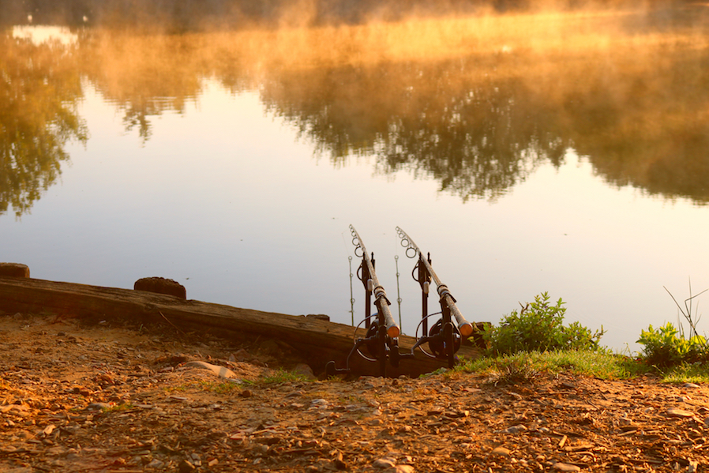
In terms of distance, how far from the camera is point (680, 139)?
66.7 ft

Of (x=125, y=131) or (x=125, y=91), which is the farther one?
(x=125, y=91)

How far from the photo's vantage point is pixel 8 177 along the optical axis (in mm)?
16000

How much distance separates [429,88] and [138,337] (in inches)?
962

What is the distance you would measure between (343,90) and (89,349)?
24.6 metres

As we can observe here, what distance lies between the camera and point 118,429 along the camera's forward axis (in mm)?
3518

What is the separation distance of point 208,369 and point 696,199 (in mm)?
12958

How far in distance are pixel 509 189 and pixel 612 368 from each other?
36.7 ft

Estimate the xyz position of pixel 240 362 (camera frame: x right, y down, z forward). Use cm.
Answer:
(-95, 105, 549)

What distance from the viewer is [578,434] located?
3363 mm

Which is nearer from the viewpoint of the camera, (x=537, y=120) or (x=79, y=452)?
(x=79, y=452)

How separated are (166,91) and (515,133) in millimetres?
16067

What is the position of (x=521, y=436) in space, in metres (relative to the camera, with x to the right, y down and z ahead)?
(0.85, 1.02, 3.35)

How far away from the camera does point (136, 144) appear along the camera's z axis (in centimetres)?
1992

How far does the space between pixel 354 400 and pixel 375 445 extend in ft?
2.18

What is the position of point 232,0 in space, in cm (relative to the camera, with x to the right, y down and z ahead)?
(-741, -1434, 3991)

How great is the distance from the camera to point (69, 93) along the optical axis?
26.2 metres

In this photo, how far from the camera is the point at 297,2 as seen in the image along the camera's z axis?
42.8 metres

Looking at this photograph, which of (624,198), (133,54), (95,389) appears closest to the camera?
(95,389)

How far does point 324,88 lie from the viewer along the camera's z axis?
29.1 m

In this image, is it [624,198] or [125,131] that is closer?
[624,198]

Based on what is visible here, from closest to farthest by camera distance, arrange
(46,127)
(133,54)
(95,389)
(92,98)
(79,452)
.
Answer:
1. (79,452)
2. (95,389)
3. (46,127)
4. (92,98)
5. (133,54)

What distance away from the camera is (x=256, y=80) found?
30.9 meters
